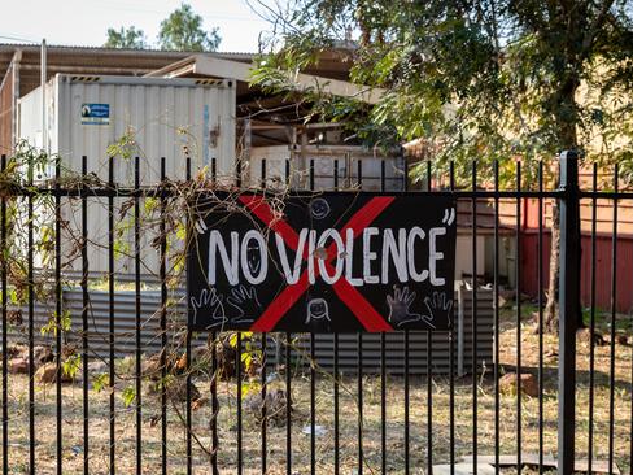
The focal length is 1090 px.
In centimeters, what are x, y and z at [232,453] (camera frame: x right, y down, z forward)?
(-58, 150, 759)

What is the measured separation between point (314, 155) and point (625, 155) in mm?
6809

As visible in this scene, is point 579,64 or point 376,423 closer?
point 376,423

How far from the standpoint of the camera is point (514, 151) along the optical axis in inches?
446

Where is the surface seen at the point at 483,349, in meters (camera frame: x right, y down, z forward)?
(1.64, 1.10, 10.75)

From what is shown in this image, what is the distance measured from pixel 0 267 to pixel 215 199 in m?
1.12

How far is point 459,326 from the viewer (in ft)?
33.2

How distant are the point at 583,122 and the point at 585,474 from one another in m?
5.36

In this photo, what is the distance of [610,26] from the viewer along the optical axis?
12223 mm

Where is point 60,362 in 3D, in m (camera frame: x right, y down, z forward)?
(-1.23, 0.60, 5.24)

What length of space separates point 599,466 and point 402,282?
2.66 metres

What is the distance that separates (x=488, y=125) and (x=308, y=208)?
6482 millimetres

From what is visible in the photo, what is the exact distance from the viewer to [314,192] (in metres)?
5.38

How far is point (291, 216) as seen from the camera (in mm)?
5422

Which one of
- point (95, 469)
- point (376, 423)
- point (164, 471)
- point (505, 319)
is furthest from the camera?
point (505, 319)

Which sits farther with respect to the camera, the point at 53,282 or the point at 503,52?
the point at 503,52

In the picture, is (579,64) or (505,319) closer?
(579,64)

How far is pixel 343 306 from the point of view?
5.49m

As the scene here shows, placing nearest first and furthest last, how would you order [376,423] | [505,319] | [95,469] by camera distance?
[95,469] < [376,423] < [505,319]

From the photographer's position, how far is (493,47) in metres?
11.5

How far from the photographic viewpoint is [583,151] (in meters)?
11.5

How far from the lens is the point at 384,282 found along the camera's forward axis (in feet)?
18.1

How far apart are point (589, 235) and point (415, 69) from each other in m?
7.72
